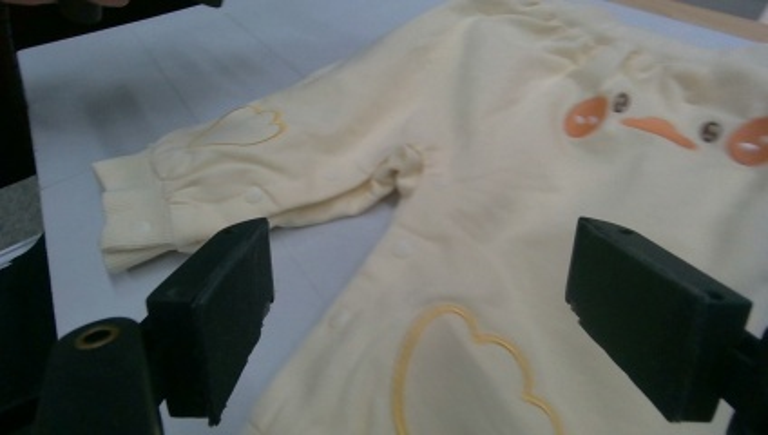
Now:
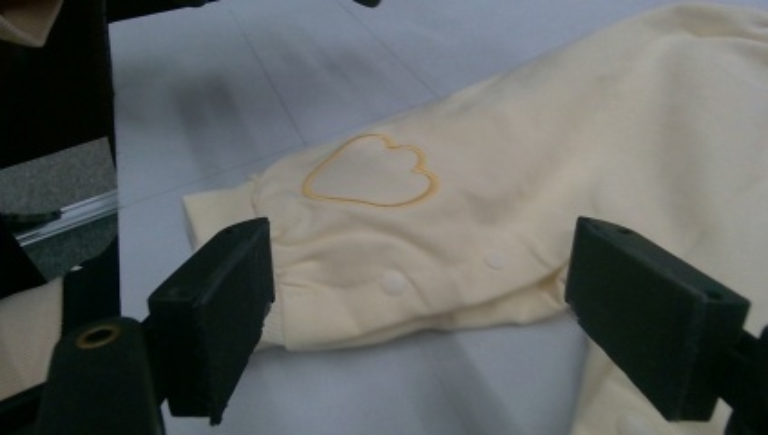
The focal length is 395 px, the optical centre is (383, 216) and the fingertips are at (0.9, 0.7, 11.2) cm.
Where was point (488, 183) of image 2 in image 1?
[326, 126]
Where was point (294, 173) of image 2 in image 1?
[183, 137]
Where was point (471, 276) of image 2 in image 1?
[311, 185]
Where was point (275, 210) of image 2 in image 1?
[165, 160]
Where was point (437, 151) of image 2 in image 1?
[290, 109]
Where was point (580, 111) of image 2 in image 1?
[400, 72]
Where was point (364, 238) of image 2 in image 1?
[230, 167]
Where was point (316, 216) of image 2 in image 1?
[194, 157]
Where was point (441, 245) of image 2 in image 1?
[287, 166]
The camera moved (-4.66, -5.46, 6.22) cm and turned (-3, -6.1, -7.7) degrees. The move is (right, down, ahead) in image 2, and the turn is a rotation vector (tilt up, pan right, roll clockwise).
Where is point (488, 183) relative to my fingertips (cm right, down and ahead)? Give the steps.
Same point in image 1: (326, 126)
Lens distortion: small
Without the rotation = (326, 126) rotated by (3, 6.1, 7.7) degrees = (382, 101)
Disparity in x = 382 - 488 = -106 px
Pixels from centre = 382 - 383 = -1 px
Depth = (focal length × move right - pixels from centre × move ahead) / disparity = (395 × (-4.66) - (-1) × 6.22) / (-106) = (-1840.7 - (-6.22)) / (-106) = -1834.48 / (-106) = 17.3 cm
Right of the camera = (x - centre x) × depth / focal length = (488 - 383) × 17.3 / 395 = 4.6 cm
Down from the camera = (y - centre y) × depth / focal length = (183 - 216) × 17.3 / 395 = -1.4 cm
From the fingertips = (right, down, depth) - fingertips = (4.6, -1.4, 17.3) - (0.9, 0.7, 11.2) = (3.7, -2.1, 6.1) cm
Between the fingers? no
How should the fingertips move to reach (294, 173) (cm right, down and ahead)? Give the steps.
Same point in image 1: (183, 137)
Lens distortion: small
Without the rotation = (183, 137) rotated by (3, 6.1, 7.7) degrees = (244, 97)
Disparity in y = 97 - 173 = -76 px
Pixels from centre = 97 - 216 = -119 px
Depth = (focal length × move down - pixels from centre × move ahead) / disparity = (395 × (-5.46) - (-119) × 6.22) / (-76) = (-2156.7 - (-740.18)) / (-76) = -1416.52 / (-76) = 18.6 cm
Right of the camera = (x - centre x) × depth / focal length = (294 - 383) × 18.6 / 395 = -4.2 cm
Down from the camera = (y - centre y) × depth / focal length = (173 - 216) × 18.6 / 395 = -2.0 cm
From the fingertips = (right, down, depth) - fingertips = (-4.2, -2.0, 18.6) - (0.9, 0.7, 11.2) = (-5.1, -2.7, 7.4) cm
Between the fingers? no
